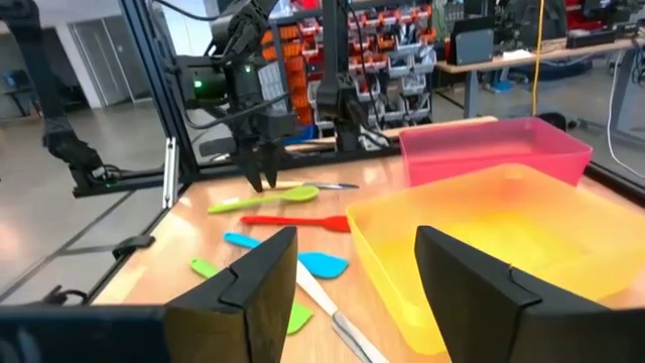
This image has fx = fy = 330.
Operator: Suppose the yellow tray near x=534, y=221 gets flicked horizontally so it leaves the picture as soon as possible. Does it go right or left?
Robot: Right.
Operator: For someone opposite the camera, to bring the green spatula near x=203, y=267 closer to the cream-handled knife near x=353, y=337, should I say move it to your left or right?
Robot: Left.
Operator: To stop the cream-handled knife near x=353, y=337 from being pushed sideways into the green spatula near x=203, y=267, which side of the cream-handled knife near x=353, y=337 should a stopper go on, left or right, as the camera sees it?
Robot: Left.
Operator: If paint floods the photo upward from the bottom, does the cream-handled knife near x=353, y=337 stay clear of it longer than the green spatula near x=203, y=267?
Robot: No.
